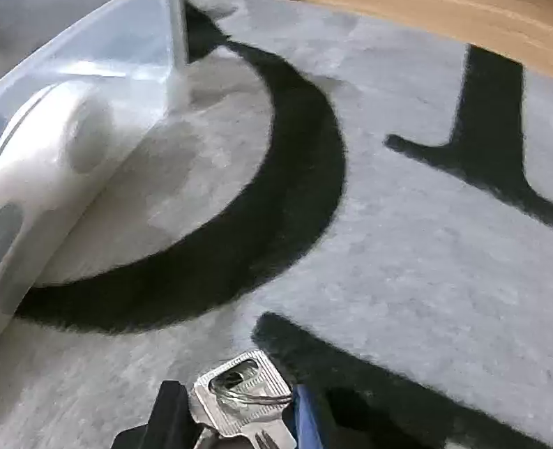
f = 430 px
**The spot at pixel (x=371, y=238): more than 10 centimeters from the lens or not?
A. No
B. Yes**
B. Yes

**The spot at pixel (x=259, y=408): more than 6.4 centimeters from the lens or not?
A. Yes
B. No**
A. Yes

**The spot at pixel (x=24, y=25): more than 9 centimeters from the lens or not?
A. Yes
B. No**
A. Yes

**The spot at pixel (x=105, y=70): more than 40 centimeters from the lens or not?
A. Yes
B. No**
B. No

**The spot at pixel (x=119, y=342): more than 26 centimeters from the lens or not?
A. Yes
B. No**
B. No

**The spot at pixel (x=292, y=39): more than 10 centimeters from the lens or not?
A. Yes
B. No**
A. Yes

